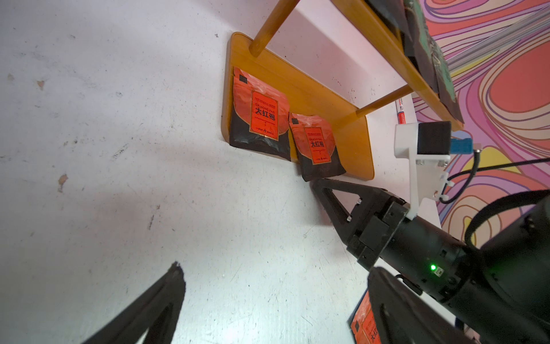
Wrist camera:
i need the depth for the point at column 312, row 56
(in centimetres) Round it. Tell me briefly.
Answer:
34 centimeters from the camera.
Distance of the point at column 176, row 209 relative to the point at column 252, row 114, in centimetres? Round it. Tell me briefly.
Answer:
Estimated: 12 centimeters.
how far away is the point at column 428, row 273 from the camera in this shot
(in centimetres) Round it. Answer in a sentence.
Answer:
That's 18 centimeters.
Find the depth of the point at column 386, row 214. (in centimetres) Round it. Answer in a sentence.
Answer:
It's roughly 18 centimeters from the lens.
